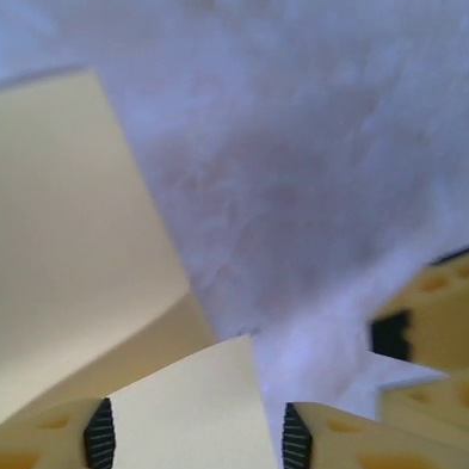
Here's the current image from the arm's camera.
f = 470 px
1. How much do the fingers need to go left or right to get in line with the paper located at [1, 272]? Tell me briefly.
About 2.5 inches to the left, I think.
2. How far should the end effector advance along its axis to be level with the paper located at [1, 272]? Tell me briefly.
2.6 inches in the pointing direction.
